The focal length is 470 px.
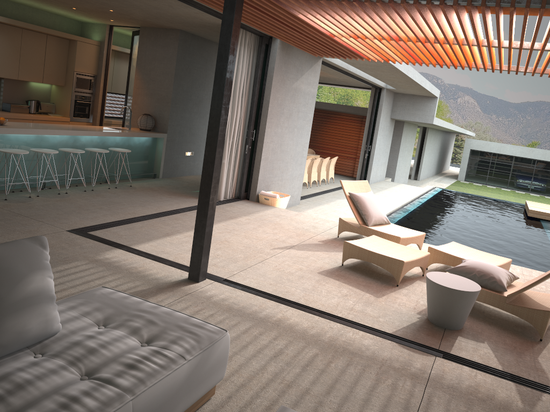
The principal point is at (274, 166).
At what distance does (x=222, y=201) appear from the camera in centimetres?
816

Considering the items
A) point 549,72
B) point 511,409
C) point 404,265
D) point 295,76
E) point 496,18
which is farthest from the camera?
point 295,76

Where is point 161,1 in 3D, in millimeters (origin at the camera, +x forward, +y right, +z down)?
(6722, -1609, -2338)

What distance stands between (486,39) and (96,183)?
6333 mm

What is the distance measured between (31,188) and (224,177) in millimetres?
2953

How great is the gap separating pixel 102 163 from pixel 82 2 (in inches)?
106

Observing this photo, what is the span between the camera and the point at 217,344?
2550mm

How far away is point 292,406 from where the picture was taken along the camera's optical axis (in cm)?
272

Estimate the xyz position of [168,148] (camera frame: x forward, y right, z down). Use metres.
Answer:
(9.56, -2.15, -0.35)

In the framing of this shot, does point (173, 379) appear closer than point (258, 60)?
Yes

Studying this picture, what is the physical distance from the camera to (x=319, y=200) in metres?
11.5

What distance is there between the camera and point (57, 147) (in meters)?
7.38

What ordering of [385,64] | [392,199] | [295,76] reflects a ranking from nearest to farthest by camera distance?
1. [295,76]
2. [385,64]
3. [392,199]

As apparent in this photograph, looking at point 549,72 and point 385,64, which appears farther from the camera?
point 385,64

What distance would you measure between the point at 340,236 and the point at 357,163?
1405cm

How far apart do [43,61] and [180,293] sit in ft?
23.3

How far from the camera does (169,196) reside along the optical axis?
7900 millimetres

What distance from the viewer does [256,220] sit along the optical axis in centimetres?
719

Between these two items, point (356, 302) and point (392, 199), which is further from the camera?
point (392, 199)

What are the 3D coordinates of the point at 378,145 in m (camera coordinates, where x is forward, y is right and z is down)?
(16.32, 3.57, -0.71)

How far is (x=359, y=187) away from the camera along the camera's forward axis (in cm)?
715

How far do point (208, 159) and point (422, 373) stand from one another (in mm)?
2407

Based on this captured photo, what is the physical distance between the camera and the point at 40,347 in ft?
7.41
